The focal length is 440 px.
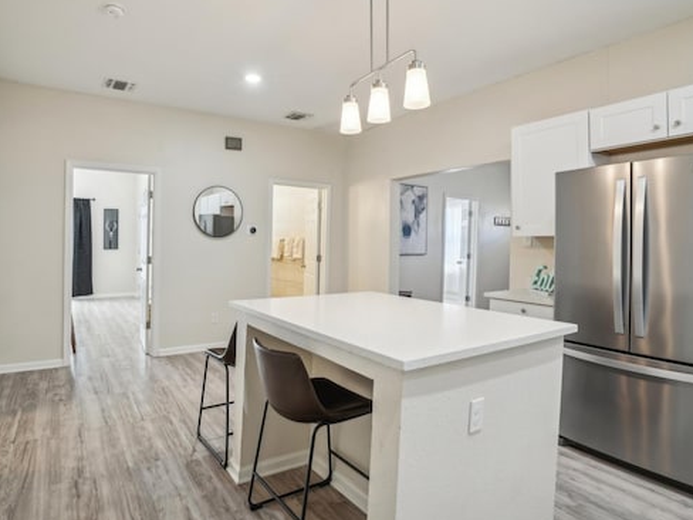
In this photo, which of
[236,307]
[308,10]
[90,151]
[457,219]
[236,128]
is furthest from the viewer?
[457,219]

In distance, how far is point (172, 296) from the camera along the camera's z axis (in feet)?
15.3

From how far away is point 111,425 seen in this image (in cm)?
286

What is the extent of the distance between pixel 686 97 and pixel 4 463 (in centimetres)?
432

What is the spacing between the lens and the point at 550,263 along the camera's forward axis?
364cm

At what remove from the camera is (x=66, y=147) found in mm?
4034

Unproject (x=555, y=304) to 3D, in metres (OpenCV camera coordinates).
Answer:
(1.30, 0.28, 2.87)

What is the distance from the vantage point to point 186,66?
11.5 ft

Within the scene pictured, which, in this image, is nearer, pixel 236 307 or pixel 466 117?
pixel 236 307

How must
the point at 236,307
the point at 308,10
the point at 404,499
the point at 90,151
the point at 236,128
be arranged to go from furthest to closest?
1. the point at 236,128
2. the point at 90,151
3. the point at 308,10
4. the point at 236,307
5. the point at 404,499

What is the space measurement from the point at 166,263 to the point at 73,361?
1330 millimetres

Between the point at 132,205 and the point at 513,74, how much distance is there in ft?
25.5

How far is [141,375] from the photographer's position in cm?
392

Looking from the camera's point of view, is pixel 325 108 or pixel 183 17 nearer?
pixel 183 17

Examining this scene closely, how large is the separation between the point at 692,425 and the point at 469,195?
16.2ft

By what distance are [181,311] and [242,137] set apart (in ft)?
6.98

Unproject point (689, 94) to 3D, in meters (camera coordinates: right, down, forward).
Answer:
(1.92, -0.94, 2.62)

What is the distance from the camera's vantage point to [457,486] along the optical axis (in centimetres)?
155

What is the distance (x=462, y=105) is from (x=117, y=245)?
7.38m

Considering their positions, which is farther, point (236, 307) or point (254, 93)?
point (254, 93)

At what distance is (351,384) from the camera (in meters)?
2.15

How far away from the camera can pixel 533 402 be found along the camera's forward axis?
1.79 metres

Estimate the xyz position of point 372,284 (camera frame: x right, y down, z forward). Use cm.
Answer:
(31, 31, 558)
